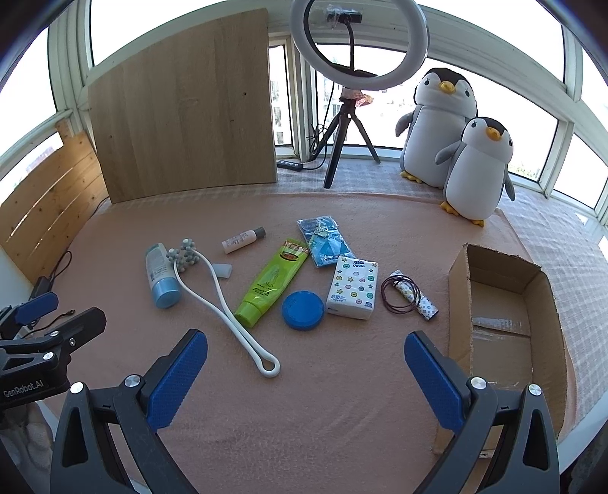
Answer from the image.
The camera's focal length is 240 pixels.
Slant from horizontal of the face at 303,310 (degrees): 1 degree
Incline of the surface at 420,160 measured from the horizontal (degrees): 90 degrees
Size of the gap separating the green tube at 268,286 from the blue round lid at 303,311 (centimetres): 1.0 cm
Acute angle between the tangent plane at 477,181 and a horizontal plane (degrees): 81 degrees
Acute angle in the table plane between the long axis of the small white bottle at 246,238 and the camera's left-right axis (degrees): 33 degrees
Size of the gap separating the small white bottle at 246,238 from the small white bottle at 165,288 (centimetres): 8.5 cm
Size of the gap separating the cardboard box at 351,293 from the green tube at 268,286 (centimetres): 5.4 cm
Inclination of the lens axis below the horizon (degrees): 45 degrees
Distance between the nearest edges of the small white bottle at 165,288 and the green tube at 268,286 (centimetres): 9.7 cm
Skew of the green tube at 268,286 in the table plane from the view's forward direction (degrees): 29 degrees
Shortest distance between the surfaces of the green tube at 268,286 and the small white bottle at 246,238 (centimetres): 4.0 cm
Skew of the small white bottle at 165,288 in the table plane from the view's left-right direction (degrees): 53 degrees
